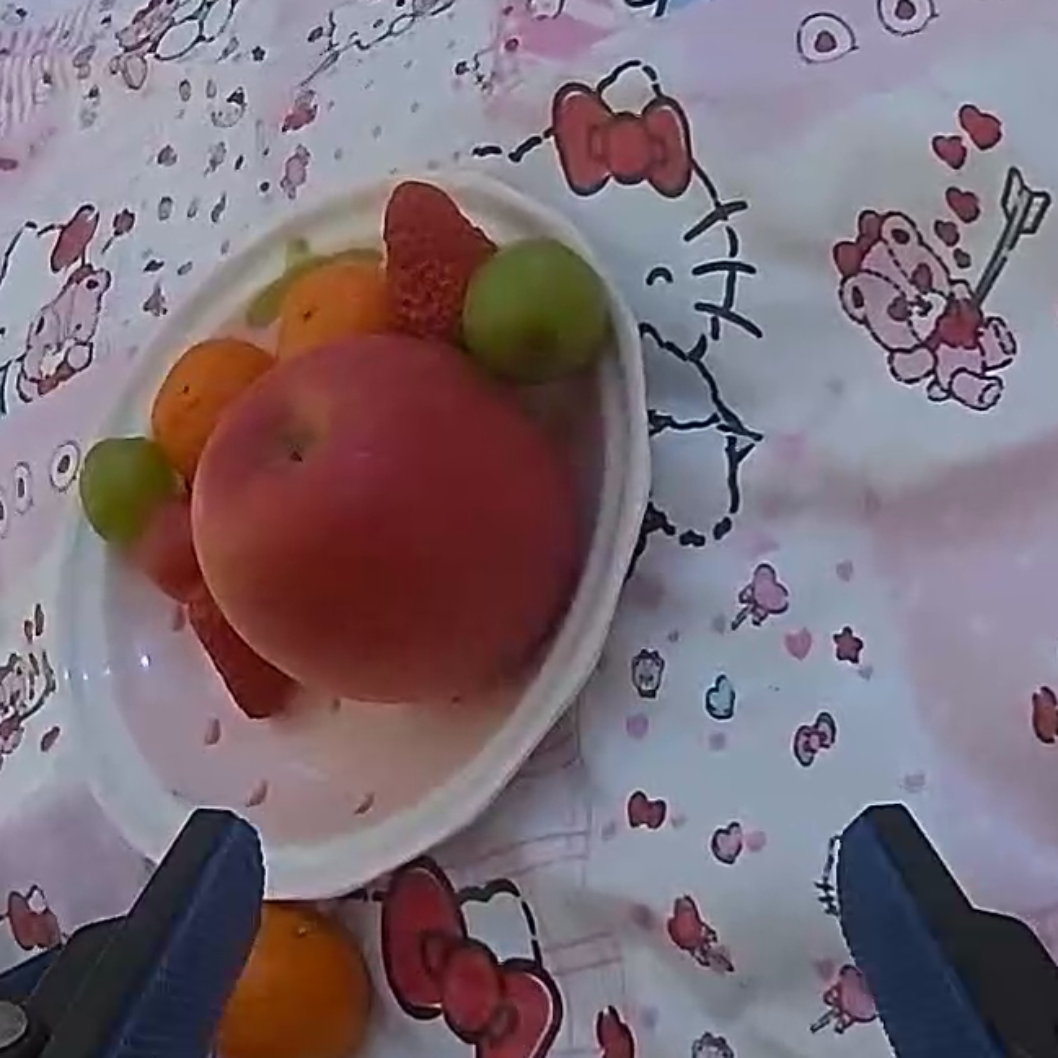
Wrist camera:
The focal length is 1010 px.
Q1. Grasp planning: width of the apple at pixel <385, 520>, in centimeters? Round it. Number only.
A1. 8

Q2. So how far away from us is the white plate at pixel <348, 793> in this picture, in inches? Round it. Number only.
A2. 9

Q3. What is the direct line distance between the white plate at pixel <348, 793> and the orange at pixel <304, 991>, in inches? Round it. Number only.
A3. 2

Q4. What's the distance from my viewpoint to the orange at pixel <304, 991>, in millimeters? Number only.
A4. 201

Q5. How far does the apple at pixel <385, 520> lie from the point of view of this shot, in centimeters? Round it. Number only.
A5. 19

